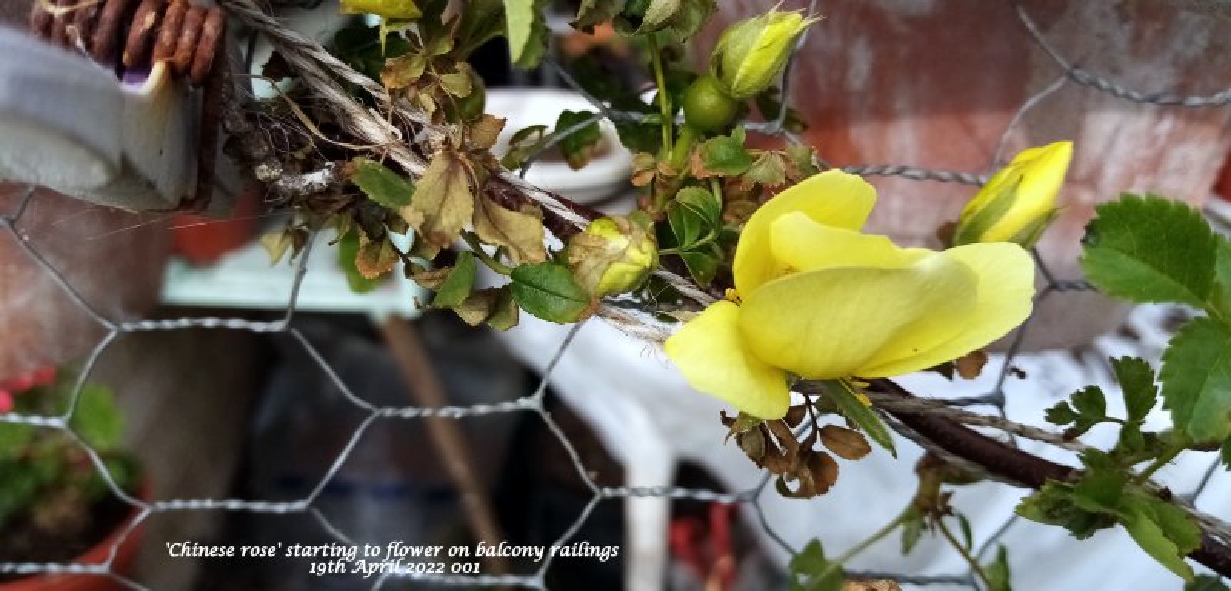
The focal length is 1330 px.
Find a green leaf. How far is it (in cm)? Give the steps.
Location: (1150, 251)
Opposite edges: (1085, 236), (1213, 267)
Size in the image = sqrt((1213 - 1085)^2 + (267 - 236)^2) = 132 px
Actual size ≈ 1.8 cm
Depth = focal length * actual size / size in the image = 1330 * 1.8 / 132 = 18.1 cm
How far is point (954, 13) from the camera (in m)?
0.236
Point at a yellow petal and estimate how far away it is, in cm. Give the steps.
Location: (856, 316)
Opposite edges: (745, 334), (973, 294)
Size in the image = sqrt((973 - 745)^2 + (334 - 294)^2) = 231 px
Actual size ≈ 2.9 cm
Depth = focal length * actual size / size in the image = 1330 * 2.9 / 231 = 16.7 cm
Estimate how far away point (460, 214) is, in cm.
16.8
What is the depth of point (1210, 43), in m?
0.231
